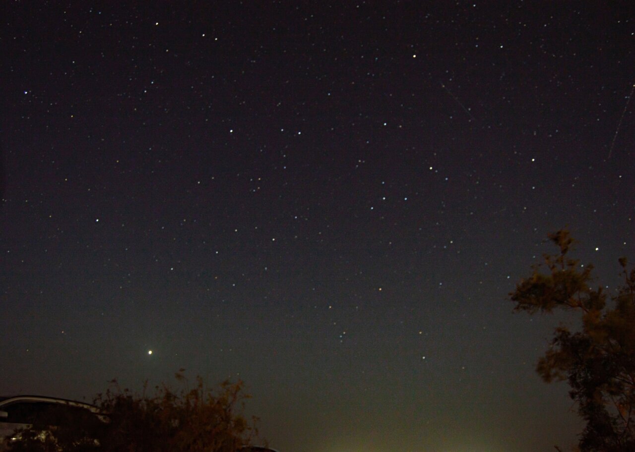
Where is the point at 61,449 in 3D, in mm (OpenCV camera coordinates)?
(-3732, 3262, 9227)

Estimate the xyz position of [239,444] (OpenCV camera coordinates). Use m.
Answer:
(-1.19, 3.34, 9.68)

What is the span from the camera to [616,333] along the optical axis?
12492mm

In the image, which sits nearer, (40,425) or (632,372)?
(40,425)

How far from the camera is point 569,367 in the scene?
13.6m

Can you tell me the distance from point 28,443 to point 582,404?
35.1 feet

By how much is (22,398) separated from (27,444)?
3.47 m

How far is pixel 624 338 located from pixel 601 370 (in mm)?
900

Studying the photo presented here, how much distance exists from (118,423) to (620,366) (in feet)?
31.8

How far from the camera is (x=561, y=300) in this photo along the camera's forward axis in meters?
13.7

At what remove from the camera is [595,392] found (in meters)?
13.0

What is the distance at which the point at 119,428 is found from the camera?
9234 mm

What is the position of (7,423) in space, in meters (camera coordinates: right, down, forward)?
(-5.81, 3.71, 11.87)

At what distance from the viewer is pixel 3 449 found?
10.5 meters

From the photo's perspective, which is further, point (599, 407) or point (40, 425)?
point (599, 407)

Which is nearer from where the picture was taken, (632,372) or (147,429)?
(147,429)

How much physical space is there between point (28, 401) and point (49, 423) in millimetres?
3528

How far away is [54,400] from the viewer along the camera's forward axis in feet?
41.1

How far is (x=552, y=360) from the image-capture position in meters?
13.6

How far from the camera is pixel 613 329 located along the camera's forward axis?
12.5 m

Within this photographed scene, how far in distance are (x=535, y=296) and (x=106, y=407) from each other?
9.24m
